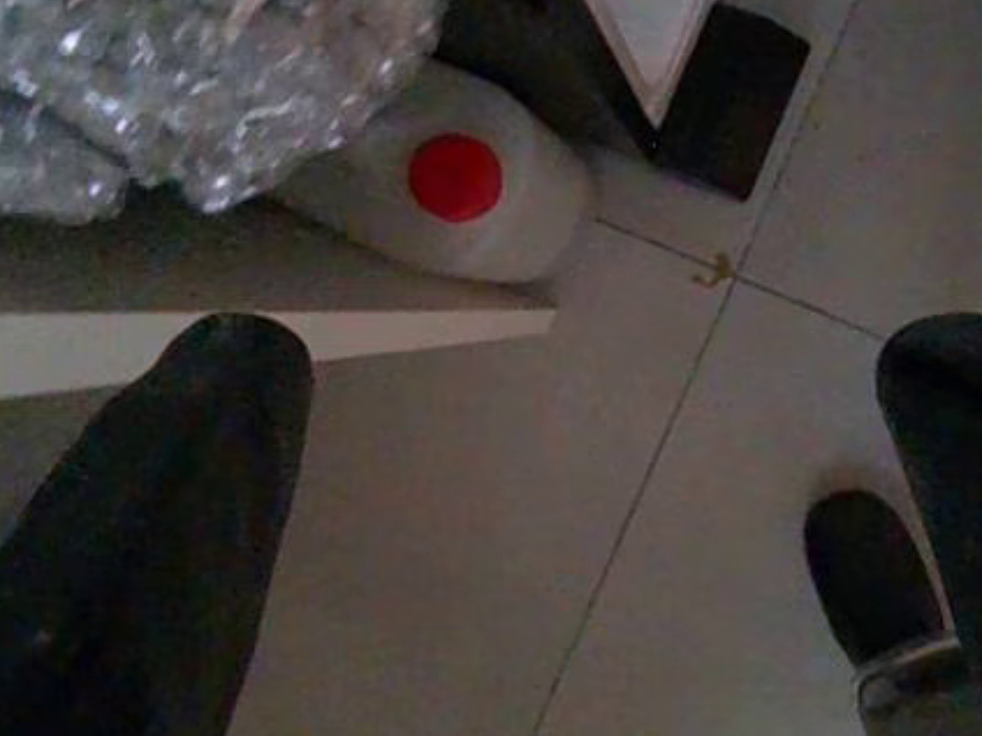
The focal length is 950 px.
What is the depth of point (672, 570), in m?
0.663
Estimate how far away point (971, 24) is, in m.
0.619
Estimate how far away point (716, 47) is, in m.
0.626
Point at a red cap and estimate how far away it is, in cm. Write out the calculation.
Pixel: (455, 174)
Edges: (406, 178), (503, 178)
Size in the image = 503 - 406 = 97 px
True size ≈ 5.1 cm
Depth = focal length × true size / size in the image = 950 × 5.1 / 97 = 49.9 cm
